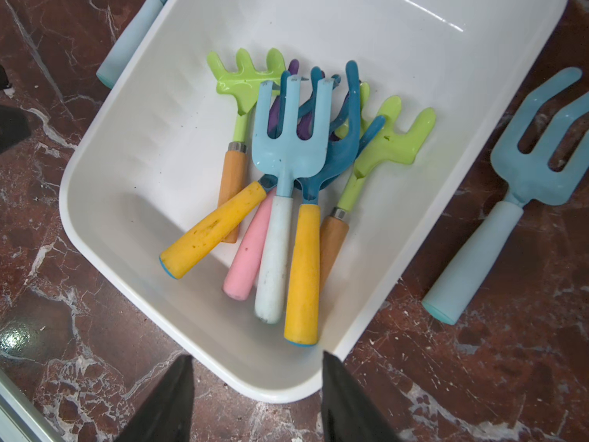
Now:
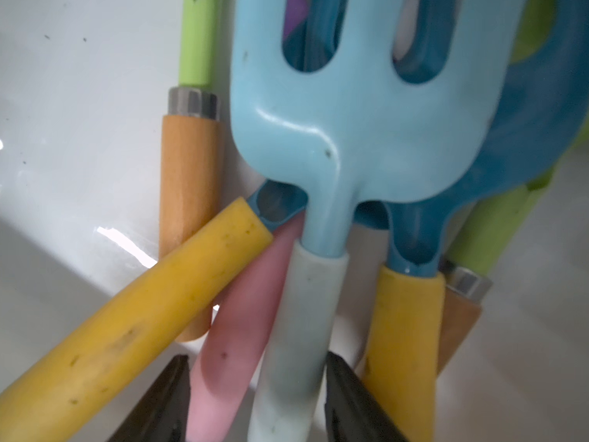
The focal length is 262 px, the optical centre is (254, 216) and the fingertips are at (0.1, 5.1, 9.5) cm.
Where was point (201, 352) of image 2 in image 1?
[237, 250]
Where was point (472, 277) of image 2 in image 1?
[343, 212]
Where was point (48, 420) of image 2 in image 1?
[184, 253]
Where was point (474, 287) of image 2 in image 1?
[344, 216]
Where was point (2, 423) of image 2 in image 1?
[166, 255]
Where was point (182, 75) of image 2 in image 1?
[234, 138]
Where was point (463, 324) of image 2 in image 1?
[342, 231]
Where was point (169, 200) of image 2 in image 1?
[225, 181]
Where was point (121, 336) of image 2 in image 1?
[212, 222]
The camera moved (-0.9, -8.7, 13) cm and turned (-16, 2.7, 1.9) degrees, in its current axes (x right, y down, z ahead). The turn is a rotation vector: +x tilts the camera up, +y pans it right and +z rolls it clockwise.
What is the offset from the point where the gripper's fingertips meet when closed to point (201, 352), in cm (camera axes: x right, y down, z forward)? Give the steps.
Same point in image 1: (237, 250)
Lens distortion: small
Corrected for the turn = (237, 250) rotated by (16, -2.7, -1.9) degrees = (224, 177)
Disparity in y = 177 − 352 = -175 px
Pixels from centre = 177 − 216 = -39 px
Depth = (focal length × move down − pixels from centre × move ahead) / disparity = (262 × (-8.7) − (-39) × 13) / (-175) = (-2279.4 − (-507)) / (-175) = -1772.4 / (-175) = 10.1 cm
Right of the camera ≈ -2.1 cm
Down from the camera ≈ 4.9 cm
From the fingertips = (right, down, depth) − fingertips = (-2.1, 4.9, 10.1) − (0.1, 5.1, 9.5) = (-2.2, -0.2, 0.6) cm
Is that point where the fingertips would close? maybe
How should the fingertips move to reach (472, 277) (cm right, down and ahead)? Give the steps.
Same point in image 1: (343, 212)
Lens distortion: small
Corrected for the turn = (343, 212) rotated by (16, -2.7, -1.9) degrees = (332, 134)
Disparity in y = 134 − 277 = -143 px
Pixels from centre = 134 − 216 = -82 px
Depth = (focal length × move down − pixels from centre × move ahead) / disparity = (262 × (-8.7) − (-82) × 13) / (-143) = (-2279.4 − (-1066)) / (-143) = -1213.4 / (-143) = 8.5 cm
Right of the camera ≈ 7.1 cm
Down from the camera ≈ 1.8 cm
From the fingertips = (right, down, depth) − fingertips = (7.1, 1.8, 8.5) − (0.1, 5.1, 9.5) = (7.0, -3.3, -1.0) cm
Is that point where the fingertips would close? no
